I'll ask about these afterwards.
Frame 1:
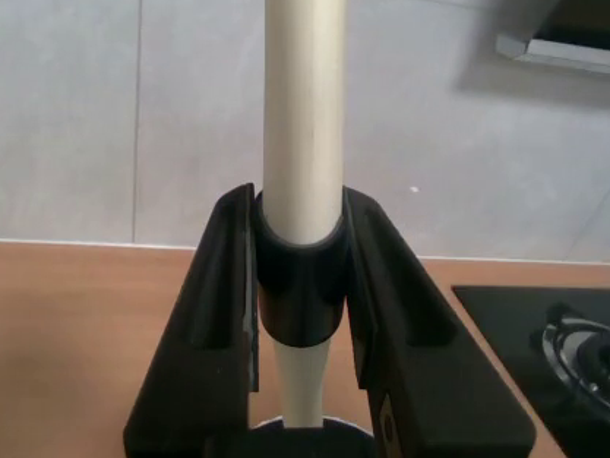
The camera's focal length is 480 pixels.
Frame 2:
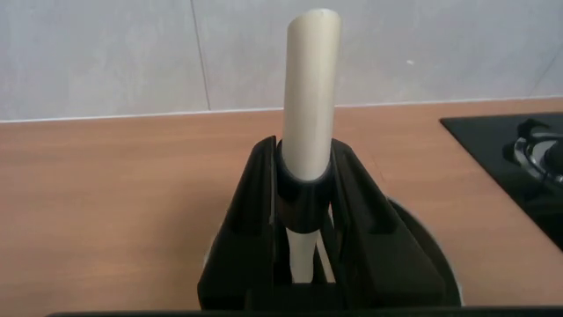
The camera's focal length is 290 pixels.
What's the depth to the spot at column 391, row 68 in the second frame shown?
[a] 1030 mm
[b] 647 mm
[b] 647 mm
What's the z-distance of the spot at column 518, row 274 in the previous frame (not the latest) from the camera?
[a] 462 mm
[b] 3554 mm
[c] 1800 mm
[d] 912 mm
[d] 912 mm
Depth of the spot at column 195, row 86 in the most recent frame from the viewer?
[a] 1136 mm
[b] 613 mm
[b] 613 mm
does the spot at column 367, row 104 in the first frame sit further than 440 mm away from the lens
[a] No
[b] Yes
[b] Yes
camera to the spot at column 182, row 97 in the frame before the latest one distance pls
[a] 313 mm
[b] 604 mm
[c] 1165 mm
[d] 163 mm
[b] 604 mm
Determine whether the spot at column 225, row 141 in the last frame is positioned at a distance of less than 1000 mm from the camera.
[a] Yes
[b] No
[a] Yes
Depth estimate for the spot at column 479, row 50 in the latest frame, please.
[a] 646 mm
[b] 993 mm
[a] 646 mm
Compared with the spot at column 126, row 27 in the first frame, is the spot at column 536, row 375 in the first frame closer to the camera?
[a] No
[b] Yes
[a] No
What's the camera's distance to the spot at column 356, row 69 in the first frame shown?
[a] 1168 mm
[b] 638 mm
[b] 638 mm
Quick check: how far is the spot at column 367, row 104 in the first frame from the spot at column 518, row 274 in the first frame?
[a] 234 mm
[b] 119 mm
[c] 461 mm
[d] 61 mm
[c] 461 mm
